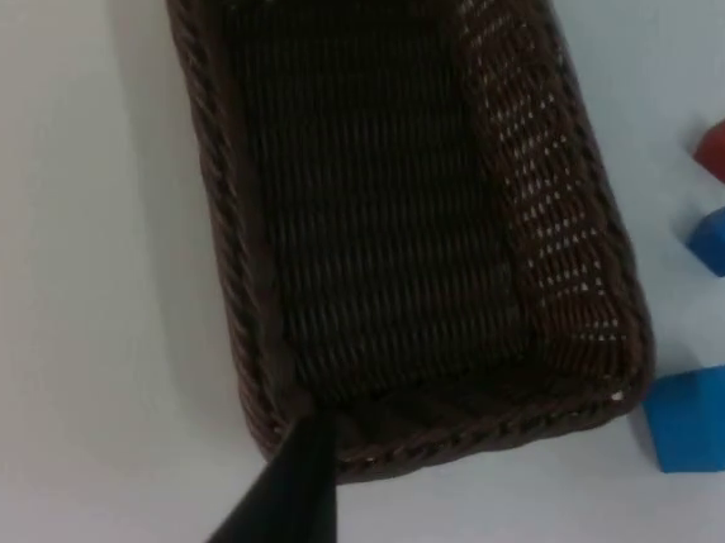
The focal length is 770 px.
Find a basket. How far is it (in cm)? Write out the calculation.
Position in the image: (581, 177)
Opposite edges: (212, 218), (595, 145)
Size in the image = √((595 - 212)² + (218 - 145)²) = 390 px
Real size ≈ 18.9 cm
Depth = focal length · real size / size in the image = 770 · 18.9 / 390 = 37.3 cm
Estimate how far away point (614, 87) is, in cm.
49.6
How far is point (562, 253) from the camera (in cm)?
38.6
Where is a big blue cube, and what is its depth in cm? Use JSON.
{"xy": [706, 417], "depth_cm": 40.0}
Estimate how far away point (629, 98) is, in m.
0.50
